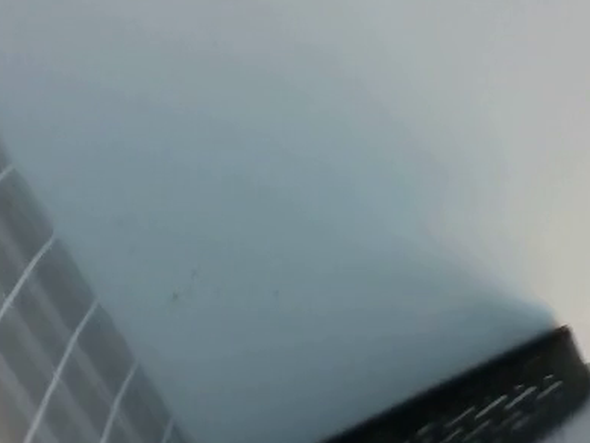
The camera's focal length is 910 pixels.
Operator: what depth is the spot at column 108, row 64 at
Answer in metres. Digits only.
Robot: 0.569
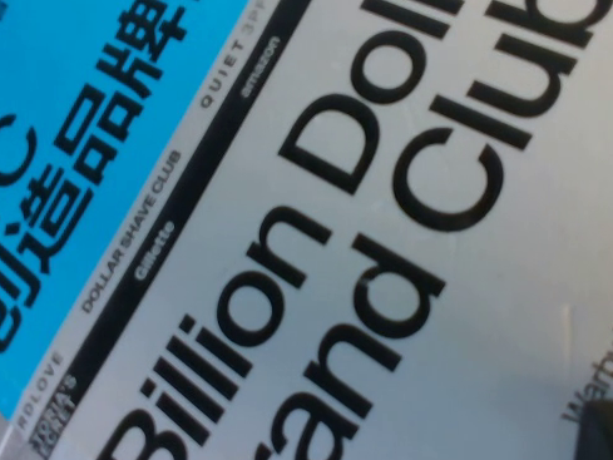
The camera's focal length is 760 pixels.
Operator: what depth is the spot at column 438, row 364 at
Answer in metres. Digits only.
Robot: 0.136
